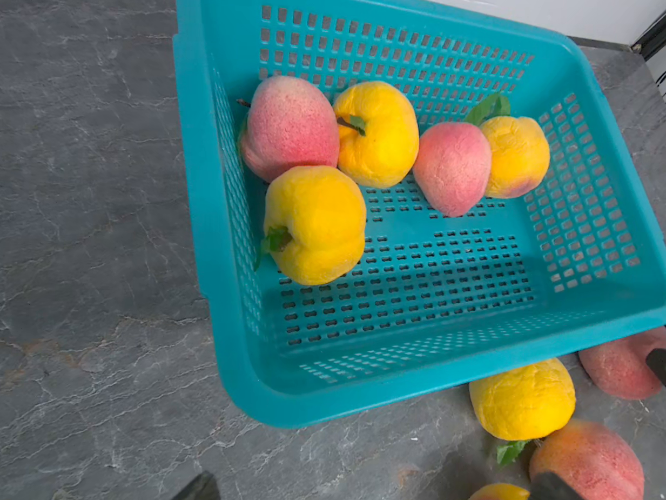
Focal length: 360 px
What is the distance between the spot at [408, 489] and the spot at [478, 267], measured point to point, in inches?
7.8 inches
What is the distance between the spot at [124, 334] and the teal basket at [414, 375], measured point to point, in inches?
7.6 inches
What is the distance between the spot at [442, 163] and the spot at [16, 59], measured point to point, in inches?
12.8 inches
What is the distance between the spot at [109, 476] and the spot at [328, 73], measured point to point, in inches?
11.9 inches
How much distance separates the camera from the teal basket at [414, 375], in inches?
7.2 inches
